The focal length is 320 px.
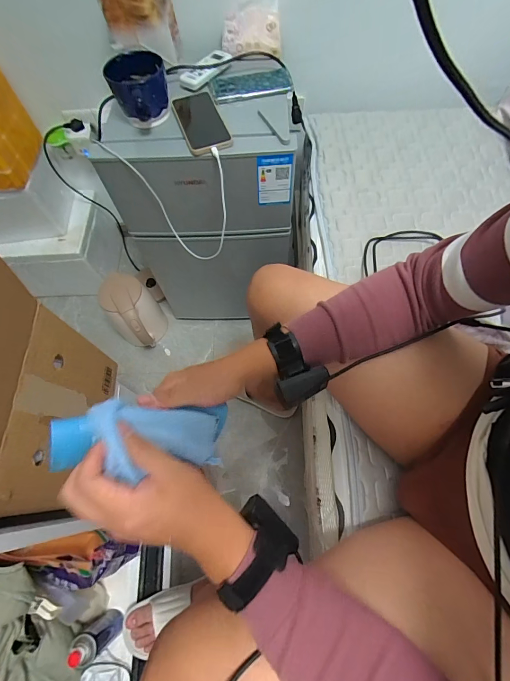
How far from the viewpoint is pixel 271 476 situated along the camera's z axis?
94.2cm

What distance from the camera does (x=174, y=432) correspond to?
0.332m

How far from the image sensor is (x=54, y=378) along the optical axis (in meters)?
0.454

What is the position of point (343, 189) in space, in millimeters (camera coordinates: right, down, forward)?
(200, -340, 721)

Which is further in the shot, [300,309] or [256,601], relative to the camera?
[300,309]

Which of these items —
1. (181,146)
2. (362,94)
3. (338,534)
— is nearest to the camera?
(338,534)

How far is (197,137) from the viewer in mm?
832

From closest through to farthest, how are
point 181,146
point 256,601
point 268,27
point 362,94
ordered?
point 256,601, point 181,146, point 268,27, point 362,94

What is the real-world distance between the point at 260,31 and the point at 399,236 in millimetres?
516

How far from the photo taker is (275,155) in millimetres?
580

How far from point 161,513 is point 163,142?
1.988 feet

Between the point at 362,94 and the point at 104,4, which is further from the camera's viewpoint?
the point at 362,94

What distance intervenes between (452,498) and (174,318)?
98.3 centimetres

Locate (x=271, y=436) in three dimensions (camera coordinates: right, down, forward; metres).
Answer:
(0.050, 0.297, 0.988)

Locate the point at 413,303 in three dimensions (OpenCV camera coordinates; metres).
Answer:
(0.199, -0.046, 0.401)

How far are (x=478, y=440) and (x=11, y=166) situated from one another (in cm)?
115.6

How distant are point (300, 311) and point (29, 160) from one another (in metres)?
0.940

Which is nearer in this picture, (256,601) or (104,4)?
(256,601)

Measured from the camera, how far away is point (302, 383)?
1.322 ft

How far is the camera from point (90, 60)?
728mm

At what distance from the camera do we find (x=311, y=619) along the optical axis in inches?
10.80

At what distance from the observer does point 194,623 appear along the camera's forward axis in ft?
1.139

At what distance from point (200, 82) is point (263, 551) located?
2.720ft
